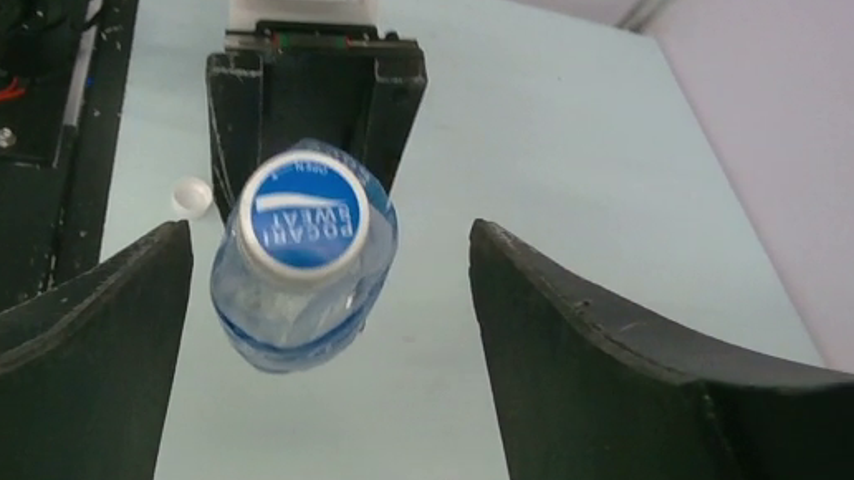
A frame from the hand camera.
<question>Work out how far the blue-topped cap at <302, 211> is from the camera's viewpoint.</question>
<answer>I'd say 144 mm.</answer>
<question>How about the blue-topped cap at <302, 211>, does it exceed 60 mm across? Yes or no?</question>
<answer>No.</answer>
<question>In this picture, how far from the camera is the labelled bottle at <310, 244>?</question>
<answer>I'd estimate 143 mm.</answer>
